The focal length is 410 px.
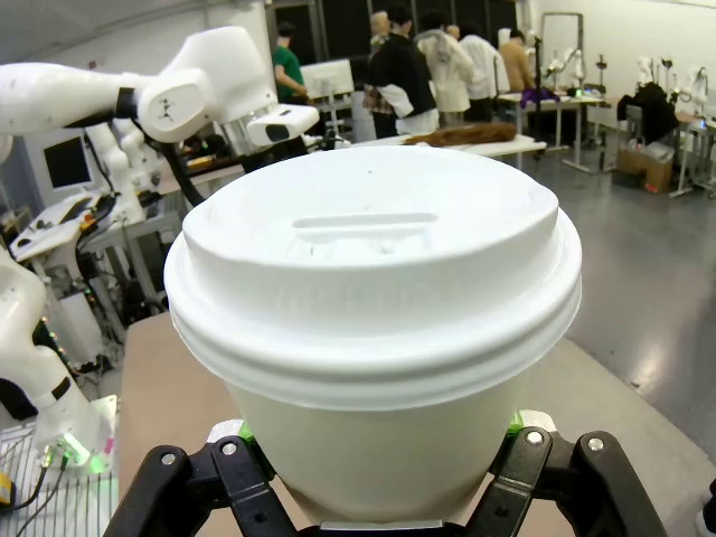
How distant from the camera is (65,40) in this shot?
3.92m

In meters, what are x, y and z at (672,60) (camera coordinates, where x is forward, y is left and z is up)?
(3.187, -3.669, 2.526)

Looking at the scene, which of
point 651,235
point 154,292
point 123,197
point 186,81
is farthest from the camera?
point 651,235

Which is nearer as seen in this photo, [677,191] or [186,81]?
[186,81]

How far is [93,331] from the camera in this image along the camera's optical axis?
2165mm

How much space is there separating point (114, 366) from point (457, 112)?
3228 mm

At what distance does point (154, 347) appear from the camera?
2.598 feet

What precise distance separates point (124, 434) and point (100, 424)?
0.759ft

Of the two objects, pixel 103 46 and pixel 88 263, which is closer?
pixel 88 263

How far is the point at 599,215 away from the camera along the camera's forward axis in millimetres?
3069

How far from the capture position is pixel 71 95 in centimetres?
37.8

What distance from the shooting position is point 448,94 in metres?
3.09

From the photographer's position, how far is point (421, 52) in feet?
9.12

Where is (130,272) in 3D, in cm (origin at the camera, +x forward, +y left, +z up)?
(237.6, 149.1, 3.3)

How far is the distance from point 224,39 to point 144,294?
2.16 meters

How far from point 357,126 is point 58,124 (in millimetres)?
4676

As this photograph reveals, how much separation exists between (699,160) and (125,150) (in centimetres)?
554.0

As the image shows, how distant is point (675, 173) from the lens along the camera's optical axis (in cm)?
343.4

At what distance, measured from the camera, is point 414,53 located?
106.35 inches

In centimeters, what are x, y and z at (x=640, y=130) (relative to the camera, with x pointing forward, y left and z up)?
(326.7, -289.8, 151.2)

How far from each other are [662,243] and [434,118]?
2.07 metres

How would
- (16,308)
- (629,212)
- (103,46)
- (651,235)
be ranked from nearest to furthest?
1. (16,308)
2. (651,235)
3. (629,212)
4. (103,46)

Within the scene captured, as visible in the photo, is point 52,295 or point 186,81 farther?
point 52,295
